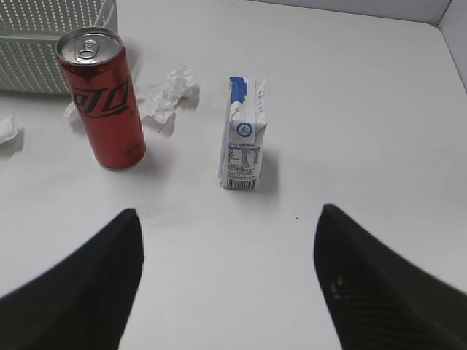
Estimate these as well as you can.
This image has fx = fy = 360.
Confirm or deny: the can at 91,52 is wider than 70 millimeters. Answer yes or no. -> no
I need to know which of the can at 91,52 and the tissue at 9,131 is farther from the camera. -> the tissue
